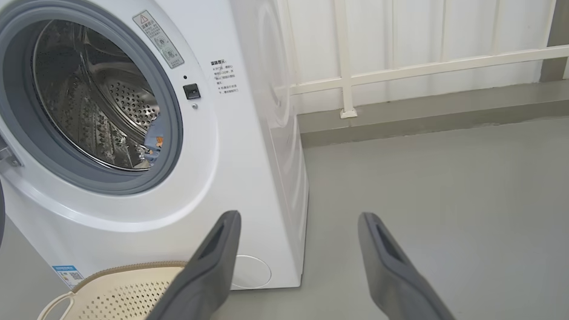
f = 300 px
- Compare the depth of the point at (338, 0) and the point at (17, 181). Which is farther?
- The point at (338, 0)
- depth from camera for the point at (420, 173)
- Approximately 935 millimetres
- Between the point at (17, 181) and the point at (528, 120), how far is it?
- Approximately 1571 millimetres
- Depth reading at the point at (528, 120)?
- Approximately 1122 millimetres
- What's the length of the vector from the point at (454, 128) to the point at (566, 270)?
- Approximately 751 millimetres
